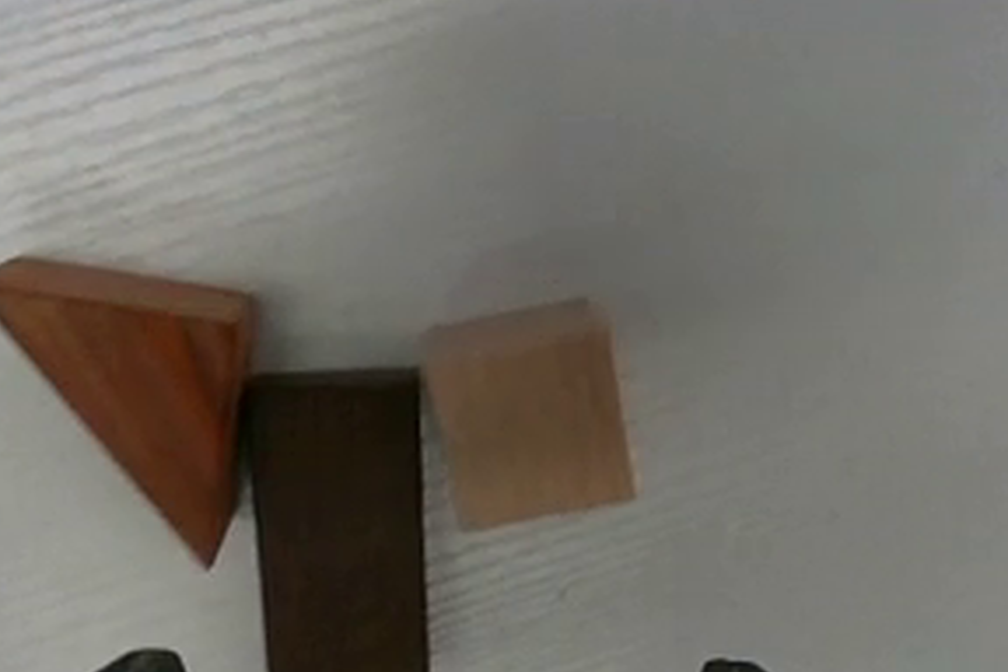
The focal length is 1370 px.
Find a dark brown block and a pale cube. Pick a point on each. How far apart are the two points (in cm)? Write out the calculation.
Dark brown block: pixel (341, 533), depth ≈ 23.9 cm
Pale cube: pixel (533, 414), depth ≈ 21.8 cm
Gap in the image plane ≈ 3.8 cm
Depth gap = 23.9 - 21.8 = 2.1 cm
Total distance = sqrt(gap in the image plane^2 + depth gap^2) = sqrt(3.8^2 + 2.1^2) = 4.3 cm
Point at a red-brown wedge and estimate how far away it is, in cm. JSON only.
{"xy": [131, 386], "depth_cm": 21.4}
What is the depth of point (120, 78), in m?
0.225
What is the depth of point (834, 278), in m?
0.243
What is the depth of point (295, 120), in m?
0.229
